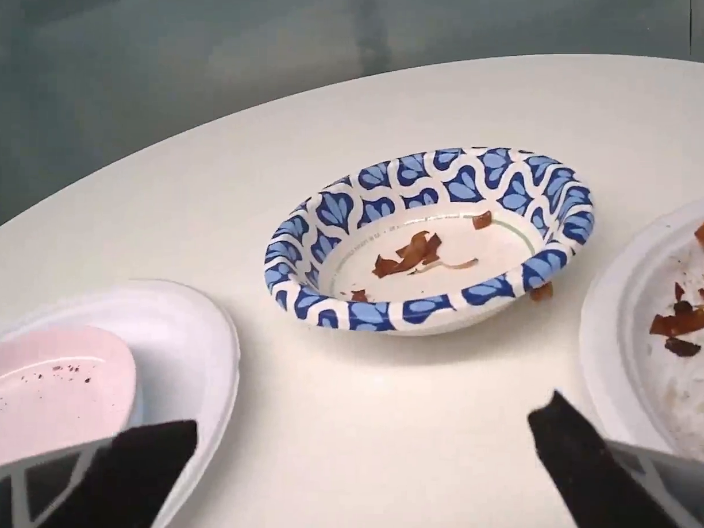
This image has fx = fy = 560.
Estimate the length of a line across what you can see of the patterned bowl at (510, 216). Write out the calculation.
Actual size: about 17.0 cm
Edge pixels: (264, 265), (594, 219)
Size in pixels = sqrt((594 - 264)^2 + (265 - 219)^2) = 333 px
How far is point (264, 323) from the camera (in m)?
0.34
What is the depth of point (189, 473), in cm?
22.1
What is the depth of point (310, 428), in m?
0.26
